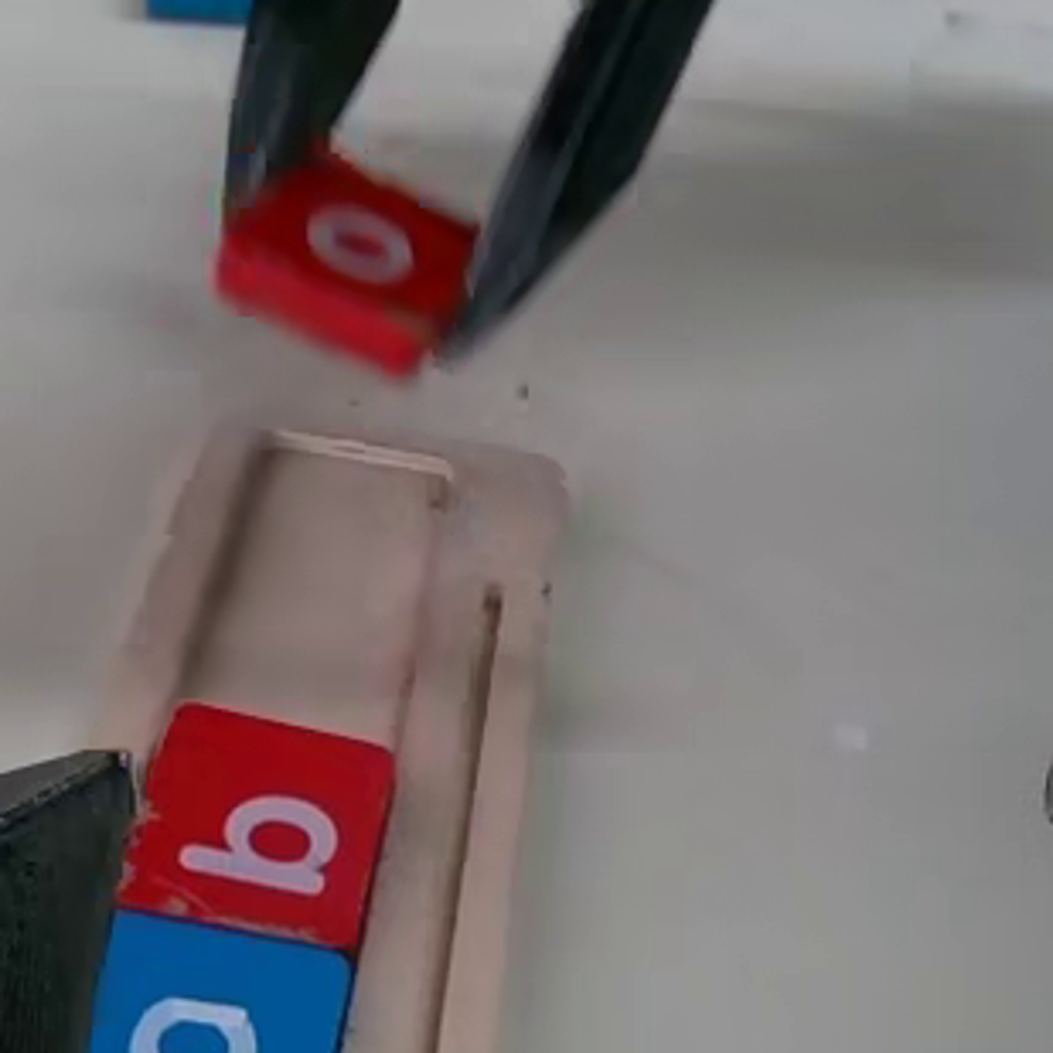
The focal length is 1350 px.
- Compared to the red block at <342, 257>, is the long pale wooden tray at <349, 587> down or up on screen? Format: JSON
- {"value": "down"}
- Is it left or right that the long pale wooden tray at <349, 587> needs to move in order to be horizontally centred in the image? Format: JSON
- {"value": "right"}
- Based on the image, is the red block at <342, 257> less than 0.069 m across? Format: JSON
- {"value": true}
